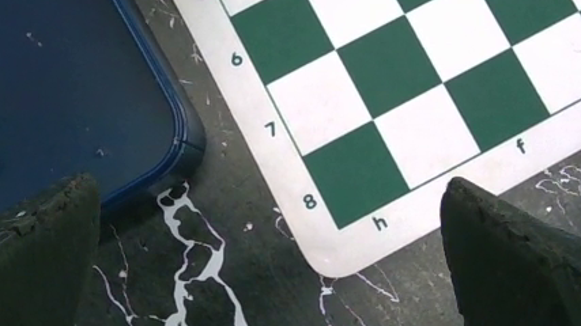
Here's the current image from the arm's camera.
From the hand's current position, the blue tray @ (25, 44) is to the left.
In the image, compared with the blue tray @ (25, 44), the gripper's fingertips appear lower.
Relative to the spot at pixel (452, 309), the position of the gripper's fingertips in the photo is higher.
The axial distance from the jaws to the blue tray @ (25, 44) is 12.2 cm.
